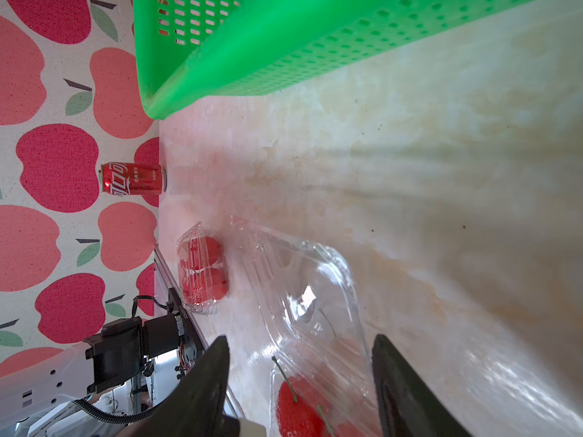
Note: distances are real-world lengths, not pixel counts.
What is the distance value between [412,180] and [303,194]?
0.279ft

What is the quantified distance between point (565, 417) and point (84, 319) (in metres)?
0.911

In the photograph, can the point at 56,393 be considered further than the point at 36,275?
No

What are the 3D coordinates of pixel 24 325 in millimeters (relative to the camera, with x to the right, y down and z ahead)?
(-648, 241, 609)

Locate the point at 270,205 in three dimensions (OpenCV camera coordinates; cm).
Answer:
(-1.9, -1.1, 22.8)

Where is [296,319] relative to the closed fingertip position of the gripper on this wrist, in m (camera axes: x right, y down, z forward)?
(0.002, 0.030, 0.111)

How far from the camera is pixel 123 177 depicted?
20.26 inches

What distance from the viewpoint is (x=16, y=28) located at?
472 millimetres

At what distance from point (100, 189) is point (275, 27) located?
0.718 metres

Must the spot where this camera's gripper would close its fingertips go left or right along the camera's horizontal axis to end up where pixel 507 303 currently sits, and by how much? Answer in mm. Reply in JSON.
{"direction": "right", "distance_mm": 86}

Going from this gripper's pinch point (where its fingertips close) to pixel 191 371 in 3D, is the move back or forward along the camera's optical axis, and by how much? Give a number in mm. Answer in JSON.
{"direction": "back", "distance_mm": 18}

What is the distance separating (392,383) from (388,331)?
0.064 metres

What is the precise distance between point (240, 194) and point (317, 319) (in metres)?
0.151

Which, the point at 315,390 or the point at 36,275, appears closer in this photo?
the point at 315,390

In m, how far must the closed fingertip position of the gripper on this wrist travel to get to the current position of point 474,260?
0.086

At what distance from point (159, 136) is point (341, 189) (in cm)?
65.1

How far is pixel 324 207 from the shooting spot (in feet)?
0.573

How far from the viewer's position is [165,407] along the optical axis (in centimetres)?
6.6

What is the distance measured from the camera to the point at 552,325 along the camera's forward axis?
8.9cm

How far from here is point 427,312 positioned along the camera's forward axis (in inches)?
4.88

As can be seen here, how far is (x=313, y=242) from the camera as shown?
0.186 metres

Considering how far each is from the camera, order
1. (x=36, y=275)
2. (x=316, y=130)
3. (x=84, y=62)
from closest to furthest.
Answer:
1. (x=316, y=130)
2. (x=84, y=62)
3. (x=36, y=275)

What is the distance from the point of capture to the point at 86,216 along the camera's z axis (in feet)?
2.025

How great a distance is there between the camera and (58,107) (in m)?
0.535

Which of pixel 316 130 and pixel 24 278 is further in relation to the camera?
pixel 24 278

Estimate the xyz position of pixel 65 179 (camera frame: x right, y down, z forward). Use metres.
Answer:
(-0.524, -0.084, 0.574)

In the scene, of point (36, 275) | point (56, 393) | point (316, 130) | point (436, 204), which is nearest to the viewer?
point (436, 204)
